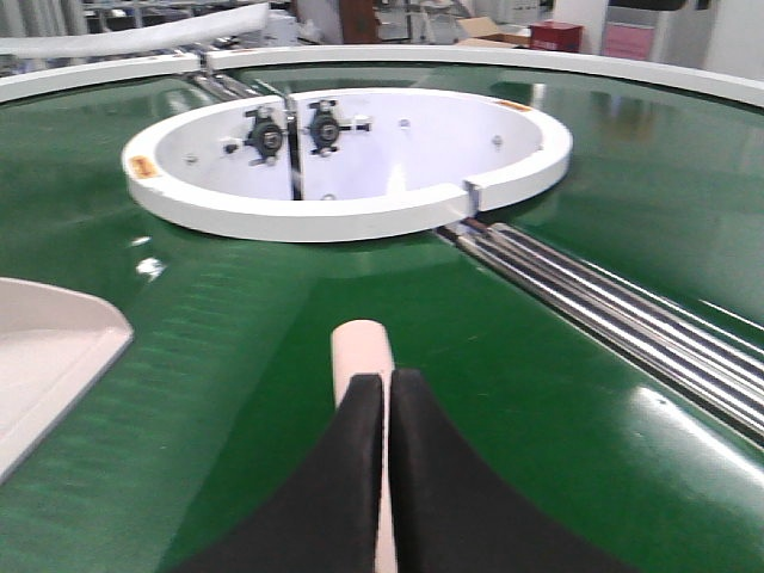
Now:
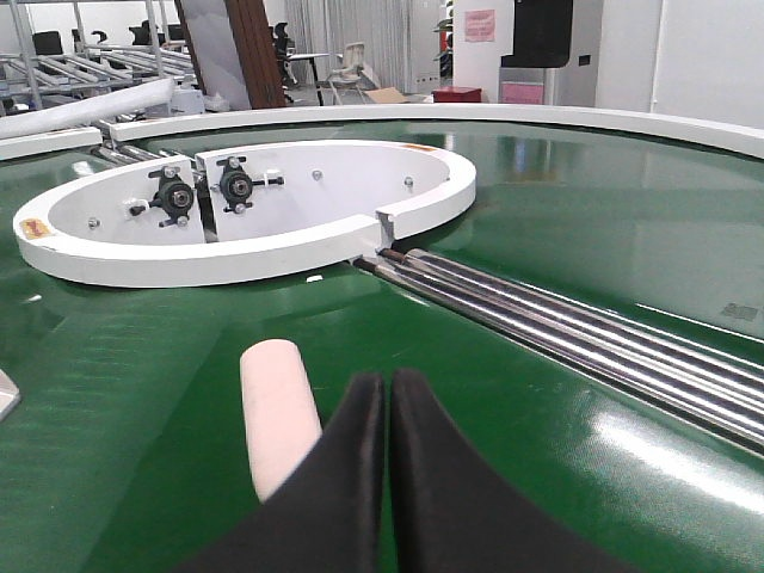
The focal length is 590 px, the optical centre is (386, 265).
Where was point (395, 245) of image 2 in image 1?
[479, 215]
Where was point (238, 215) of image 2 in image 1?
[323, 158]
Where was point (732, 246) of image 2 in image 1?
out of view
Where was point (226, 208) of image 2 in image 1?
[313, 150]
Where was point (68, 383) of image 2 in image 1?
[175, 328]
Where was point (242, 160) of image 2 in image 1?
[333, 104]
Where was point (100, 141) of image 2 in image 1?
[198, 68]
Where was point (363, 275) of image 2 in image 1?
[445, 244]
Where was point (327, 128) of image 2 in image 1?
[418, 69]
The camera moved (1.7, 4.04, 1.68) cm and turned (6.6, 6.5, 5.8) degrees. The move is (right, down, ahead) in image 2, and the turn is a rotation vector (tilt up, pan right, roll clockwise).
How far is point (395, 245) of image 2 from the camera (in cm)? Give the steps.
In image 1: (479, 215)
Lens distortion: small
Corrected for the turn = (479, 215) rotated by (-6.6, -6.5, -5.8) degrees = (409, 278)
Shift in y = 278 - 245 = 33 px
Pixels from centre = 278 - 265 = 13 px
Depth = (focal length * move down - pixels from centre * move ahead) / shift = (590 * 4.04 - 13 * 1.68) / 33 = (2383.6 - 21.84) / 33 = 2361.76 / 33 = 71.6 cm
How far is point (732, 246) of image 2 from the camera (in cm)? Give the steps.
In image 1: out of view, so can't triangulate
Depth: about 66.0 cm
